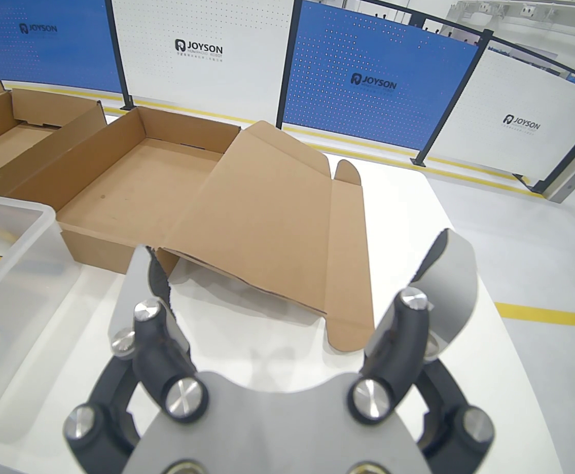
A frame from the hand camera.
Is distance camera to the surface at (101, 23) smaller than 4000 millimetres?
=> Yes
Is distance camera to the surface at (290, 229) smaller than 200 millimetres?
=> No
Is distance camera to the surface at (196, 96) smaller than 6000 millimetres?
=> Yes
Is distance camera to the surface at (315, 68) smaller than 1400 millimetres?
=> No
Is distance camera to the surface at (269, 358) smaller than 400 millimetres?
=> Yes
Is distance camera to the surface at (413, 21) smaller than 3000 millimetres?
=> Yes
